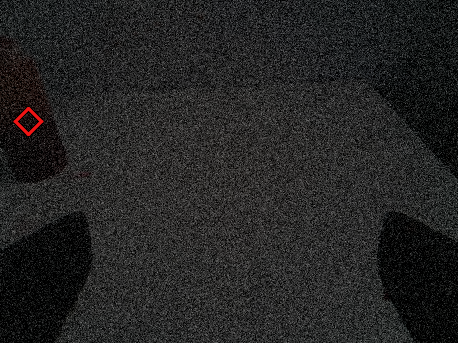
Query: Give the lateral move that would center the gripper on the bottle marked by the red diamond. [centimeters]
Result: 23.8 centimeters to the left.
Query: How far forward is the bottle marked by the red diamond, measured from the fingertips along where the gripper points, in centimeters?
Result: 31.8 centimeters.
